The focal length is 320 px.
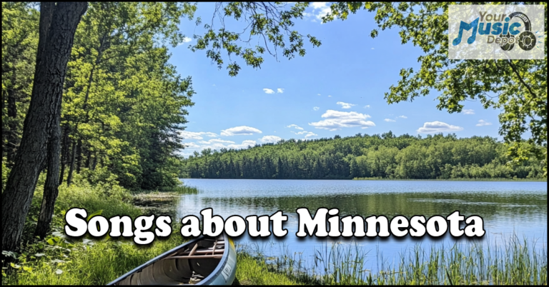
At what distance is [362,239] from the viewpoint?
9.87 m

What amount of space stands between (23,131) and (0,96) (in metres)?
1.84

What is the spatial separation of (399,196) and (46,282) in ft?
87.2

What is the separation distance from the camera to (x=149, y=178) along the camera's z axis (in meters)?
26.2

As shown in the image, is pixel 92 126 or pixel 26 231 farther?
pixel 92 126

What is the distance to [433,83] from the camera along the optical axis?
25.8 ft

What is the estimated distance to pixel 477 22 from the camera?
21.0 feet

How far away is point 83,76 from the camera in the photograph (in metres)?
11.5

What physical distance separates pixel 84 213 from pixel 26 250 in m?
1.21

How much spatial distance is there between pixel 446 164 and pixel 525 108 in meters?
72.6

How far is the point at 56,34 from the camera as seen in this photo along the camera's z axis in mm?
5324

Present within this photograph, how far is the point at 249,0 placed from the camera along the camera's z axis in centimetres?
713

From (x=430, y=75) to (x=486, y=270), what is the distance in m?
4.43

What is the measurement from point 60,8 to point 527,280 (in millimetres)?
9390

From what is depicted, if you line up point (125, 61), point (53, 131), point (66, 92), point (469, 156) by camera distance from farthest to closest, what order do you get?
point (469, 156)
point (125, 61)
point (66, 92)
point (53, 131)

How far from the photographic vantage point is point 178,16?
12266 millimetres

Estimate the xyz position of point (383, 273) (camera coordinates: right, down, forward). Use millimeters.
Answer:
(2118, 2535, 6281)

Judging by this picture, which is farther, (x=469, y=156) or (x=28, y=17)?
(x=469, y=156)

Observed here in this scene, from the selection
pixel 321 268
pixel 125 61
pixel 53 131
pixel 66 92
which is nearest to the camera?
pixel 53 131

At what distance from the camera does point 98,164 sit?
20.9 m

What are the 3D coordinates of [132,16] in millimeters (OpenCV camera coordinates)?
(-5336, -4798, 12156)

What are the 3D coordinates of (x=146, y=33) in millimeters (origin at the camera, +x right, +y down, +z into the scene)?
(-5371, -4623, 13531)

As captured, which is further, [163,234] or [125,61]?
[125,61]
